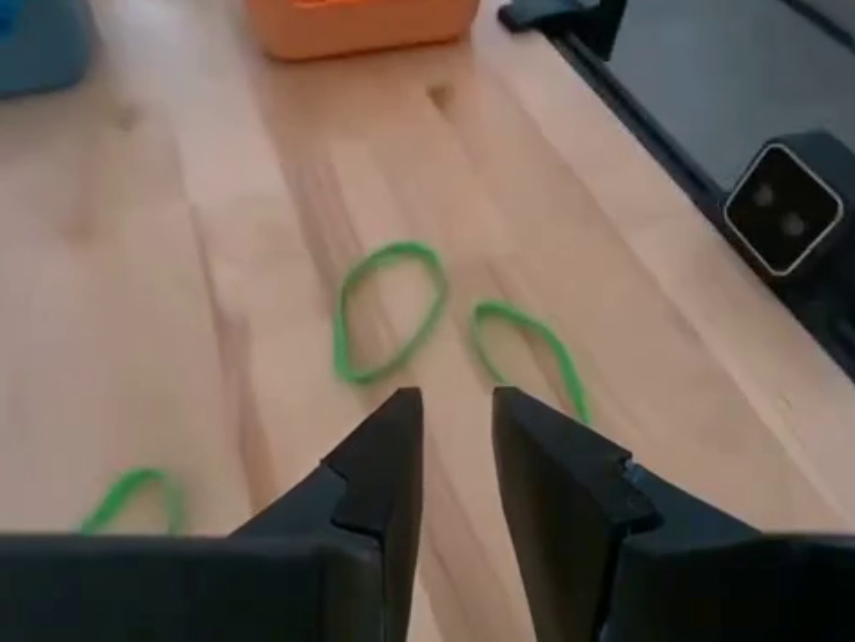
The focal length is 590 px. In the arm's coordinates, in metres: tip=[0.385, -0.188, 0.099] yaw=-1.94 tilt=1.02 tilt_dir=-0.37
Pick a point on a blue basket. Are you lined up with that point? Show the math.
Blue basket: at (31, 60)
Going straight down, the gripper lands at: (436, 577)
Offset right in the picture ≈ -0.216 m
Offset up in the picture ≈ 0.257 m
Picture right, in the arm's axes = (cos(yaw), sin(yaw)) = (cos(-1.94), sin(-1.94)) = (-0.361, -0.933)
Picture up, in the arm's axes = (-sin(yaw), cos(yaw)) = (0.933, -0.361)
Move = offset right × picture right + offset up × picture up = -0.216 × (-0.361, -0.933) + 0.257 × (0.933, -0.361) = (0.318, 0.109) m
New position = tip + move = (0.385, -0.188) + (0.318, 0.109) = (0.703, -0.079) m
Length of the move = √(0.318² + 0.109²) = 0.336 m
Lined up (within 0.02 m)? 0.336 ≥ 0.02, so no
